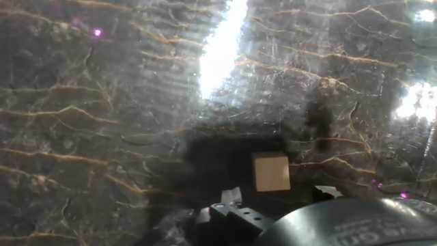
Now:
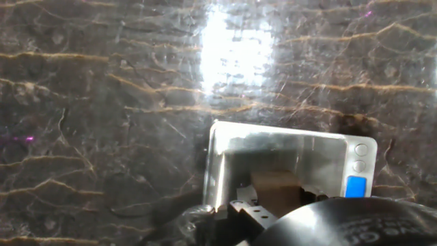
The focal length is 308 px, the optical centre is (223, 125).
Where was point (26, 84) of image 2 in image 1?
[38, 177]
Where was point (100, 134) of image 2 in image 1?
[94, 221]
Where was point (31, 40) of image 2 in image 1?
[46, 143]
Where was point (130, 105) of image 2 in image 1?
[120, 201]
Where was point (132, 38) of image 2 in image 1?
[128, 149]
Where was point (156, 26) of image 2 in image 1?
[148, 142]
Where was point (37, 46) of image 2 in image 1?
[51, 149]
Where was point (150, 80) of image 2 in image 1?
[139, 182]
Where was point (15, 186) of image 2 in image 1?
out of view
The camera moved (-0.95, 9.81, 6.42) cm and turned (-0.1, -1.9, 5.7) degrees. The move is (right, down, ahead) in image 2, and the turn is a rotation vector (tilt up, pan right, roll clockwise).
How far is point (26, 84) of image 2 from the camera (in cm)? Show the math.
In image 1: (38, 177)
Lens distortion: small
With the camera's turn undone = (38, 177) rotated by (0.1, 1.9, -5.7) degrees = (58, 193)
Parallax in y = 193 − 84 = 109 px
Pixels from centre = 193 − 125 = 68 px
Depth = (focal length × move down − pixels from centre × move ahead) ÷ parallax = (308 × 9.81 − 68 × 6.42) ÷ 109 = (3021.48 − 436.56) ÷ 109 = 2584.92 ÷ 109 = 23.7 cm
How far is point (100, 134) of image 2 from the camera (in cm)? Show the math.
In image 1: (94, 221)
Lens distortion: small
With the camera's turn undone = (94, 221) rotated by (0.1, 1.9, -5.7) degrees = (116, 231)
Parallax in y = 231 − 134 = 97 px
Pixels from centre = 231 − 125 = 106 px
Depth = (focal length × move down − pixels from centre × move ahead) ÷ parallax = (308 × 9.81 − 106 × 6.42) ÷ 97 = (3021.48 − 680.52) ÷ 97 = 2340.96 ÷ 97 = 24.1 cm
